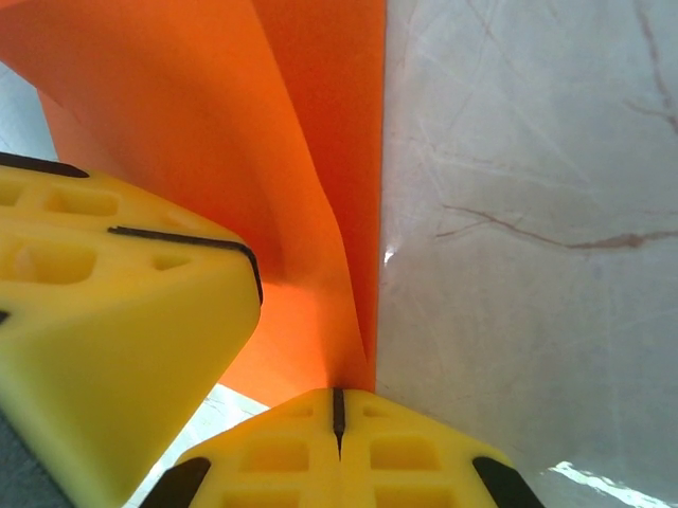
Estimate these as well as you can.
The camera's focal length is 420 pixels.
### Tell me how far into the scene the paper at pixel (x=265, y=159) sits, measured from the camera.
about 7.5 cm

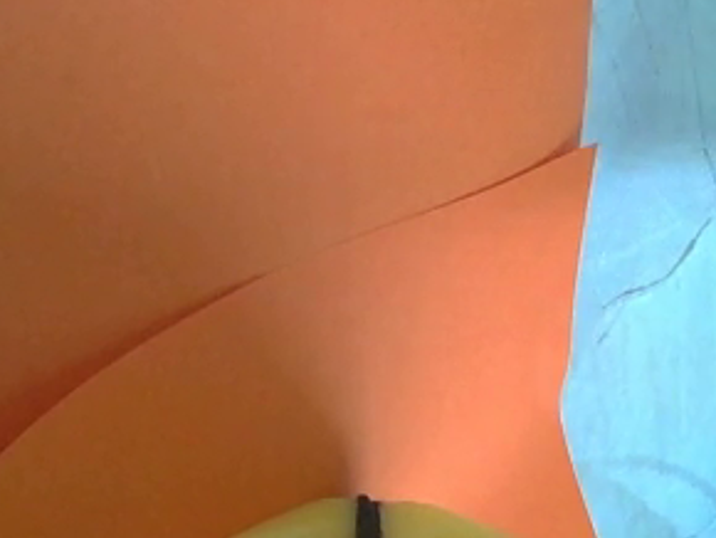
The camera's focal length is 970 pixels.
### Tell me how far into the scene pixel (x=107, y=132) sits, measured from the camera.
about 6.1 cm

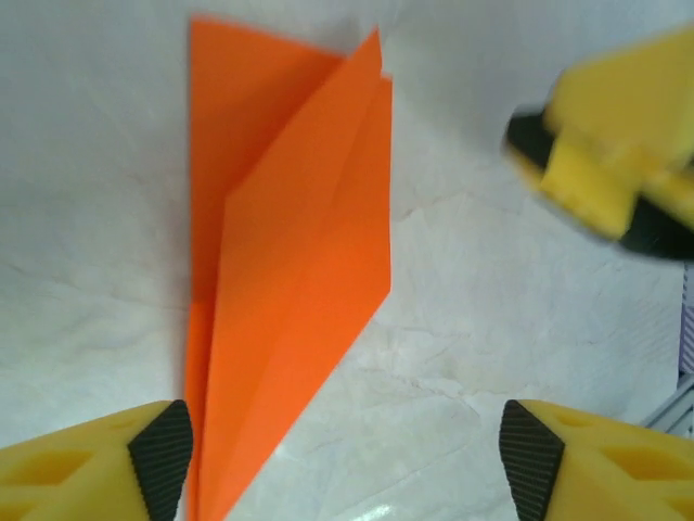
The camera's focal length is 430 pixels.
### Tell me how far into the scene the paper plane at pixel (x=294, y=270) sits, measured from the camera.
about 18.0 cm

